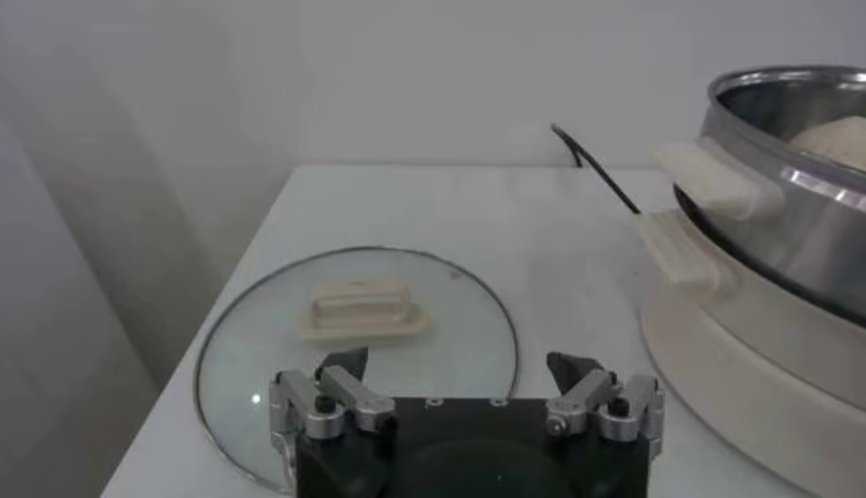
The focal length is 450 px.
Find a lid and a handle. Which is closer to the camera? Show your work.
Lid: pixel (449, 359), depth ≈ 39.0 cm
Handle: pixel (725, 187), depth ≈ 25.6 cm
Comparison: 25.6 < 39.0
Answer: handle
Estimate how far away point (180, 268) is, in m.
0.796
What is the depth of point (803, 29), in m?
0.588
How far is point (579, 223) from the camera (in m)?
0.577
